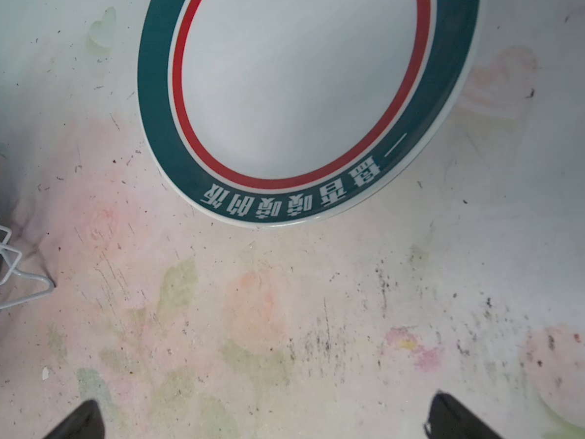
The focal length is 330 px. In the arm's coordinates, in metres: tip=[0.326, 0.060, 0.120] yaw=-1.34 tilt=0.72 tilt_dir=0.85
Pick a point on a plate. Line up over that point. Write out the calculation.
Plate: at (311, 22)
Spot straight below the gripper: (344, 336)
Error right in the image ~ -0.013 m
Error up in the image ~ 0.179 m
Image right, in the arm's axes = (cos(yaw), sin(yaw)) = (cos(-1.34), sin(-1.34)) = (0.229, -0.973)
Image up, in the arm's axes = (-sin(yaw), cos(yaw)) = (0.973, 0.229)
Move = error right * image right + error up * image up = -0.013 * (0.229, -0.973) + 0.179 * (0.973, 0.229) = (0.171, 0.054) m
New position = tip + move = (0.326, 0.060) + (0.171, 0.054) = (0.497, 0.114) m
Distance to move = sqrt(0.171**2 + 0.054**2) = 0.179 m
Already lined up (within 0.02 m)? 0.179 >= 0.02, so no
